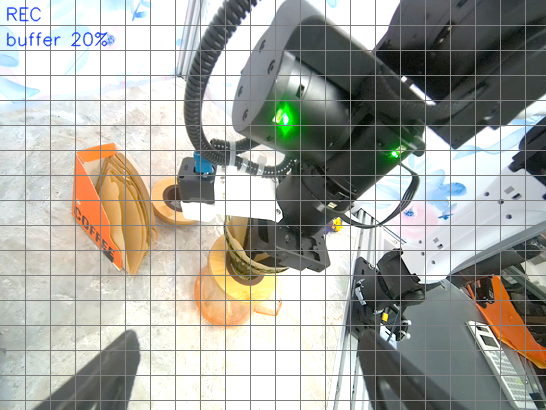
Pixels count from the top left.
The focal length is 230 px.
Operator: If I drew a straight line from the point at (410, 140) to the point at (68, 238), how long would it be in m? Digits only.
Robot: 0.422
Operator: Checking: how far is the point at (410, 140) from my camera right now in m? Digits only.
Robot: 0.160
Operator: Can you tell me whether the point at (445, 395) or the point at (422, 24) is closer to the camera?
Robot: point at (445, 395)
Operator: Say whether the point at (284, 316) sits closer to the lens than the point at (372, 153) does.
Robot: No
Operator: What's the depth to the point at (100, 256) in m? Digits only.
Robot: 0.314
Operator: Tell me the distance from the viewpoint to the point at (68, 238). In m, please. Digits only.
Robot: 0.306
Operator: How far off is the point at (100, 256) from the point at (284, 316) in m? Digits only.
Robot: 0.311
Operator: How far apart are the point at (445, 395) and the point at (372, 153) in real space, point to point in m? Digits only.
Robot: 0.128
